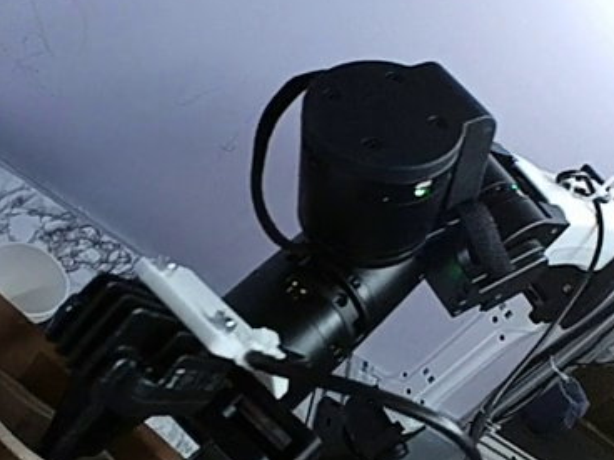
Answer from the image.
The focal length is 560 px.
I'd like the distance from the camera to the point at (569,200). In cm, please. 34.1cm
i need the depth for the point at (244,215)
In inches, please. 30.0in
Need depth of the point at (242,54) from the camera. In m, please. 0.663m
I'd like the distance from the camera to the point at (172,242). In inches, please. 31.5in
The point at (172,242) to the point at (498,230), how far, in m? 0.614m
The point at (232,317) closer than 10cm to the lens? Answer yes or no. no
